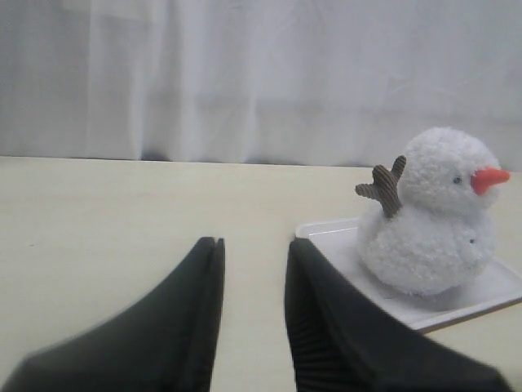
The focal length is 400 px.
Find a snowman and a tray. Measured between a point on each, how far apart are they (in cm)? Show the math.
Snowman: pixel (431, 216), depth ≈ 40.1 cm
Tray: pixel (326, 233), depth ≈ 55.6 cm
Difference across the image ≈ 8.7 cm
Depth difference = 55.6 - 40.1 = 15.5 cm
Total distance = √(difference across the image² + depth difference²) = √(8.7² + 15.5²) = 17.8 cm
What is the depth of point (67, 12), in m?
0.546
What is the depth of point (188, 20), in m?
0.600
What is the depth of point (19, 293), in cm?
37.8
